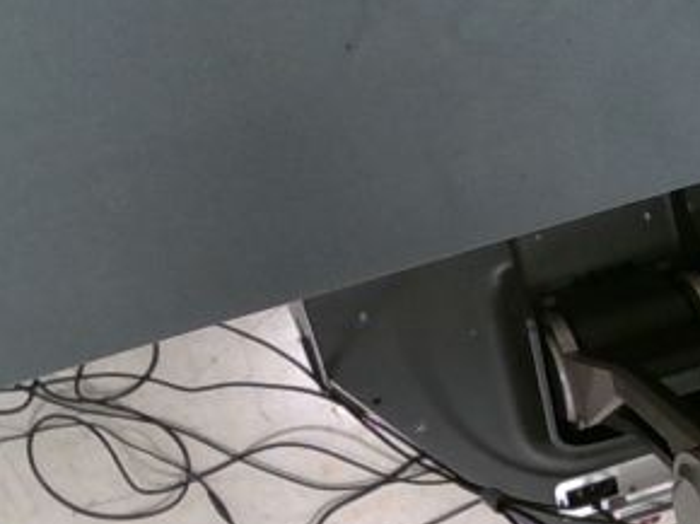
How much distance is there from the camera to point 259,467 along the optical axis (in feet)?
4.496

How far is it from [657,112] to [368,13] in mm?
87

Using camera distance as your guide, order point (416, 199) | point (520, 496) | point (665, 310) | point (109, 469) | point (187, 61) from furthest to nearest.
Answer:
1. point (109, 469)
2. point (520, 496)
3. point (665, 310)
4. point (416, 199)
5. point (187, 61)

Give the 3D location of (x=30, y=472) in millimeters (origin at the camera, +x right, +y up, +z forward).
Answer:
(-451, -297, 1324)

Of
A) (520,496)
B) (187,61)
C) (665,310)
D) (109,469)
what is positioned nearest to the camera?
(187,61)

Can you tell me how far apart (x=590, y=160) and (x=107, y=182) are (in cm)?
13.3

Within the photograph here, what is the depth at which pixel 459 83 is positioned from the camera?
0.257 metres

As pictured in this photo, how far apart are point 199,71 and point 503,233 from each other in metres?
0.095

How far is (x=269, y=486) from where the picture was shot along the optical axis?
4.555ft

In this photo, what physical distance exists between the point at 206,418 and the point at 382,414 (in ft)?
1.364

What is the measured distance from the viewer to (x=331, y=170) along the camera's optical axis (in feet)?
0.859

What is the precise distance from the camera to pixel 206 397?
130.9 cm

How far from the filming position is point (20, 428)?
129.5 cm

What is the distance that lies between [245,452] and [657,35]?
117.1 cm

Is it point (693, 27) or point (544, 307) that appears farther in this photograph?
point (544, 307)

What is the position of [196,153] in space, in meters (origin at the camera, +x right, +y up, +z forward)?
(-0.040, 0.028, 0.255)

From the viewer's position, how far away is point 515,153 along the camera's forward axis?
0.267 meters

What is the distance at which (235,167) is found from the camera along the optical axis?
258mm

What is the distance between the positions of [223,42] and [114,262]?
6.6cm

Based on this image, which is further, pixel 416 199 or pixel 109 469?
pixel 109 469

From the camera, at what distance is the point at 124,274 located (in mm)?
265

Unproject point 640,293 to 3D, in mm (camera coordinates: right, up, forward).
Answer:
(288, -31, 924)

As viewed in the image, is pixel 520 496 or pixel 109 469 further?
pixel 109 469
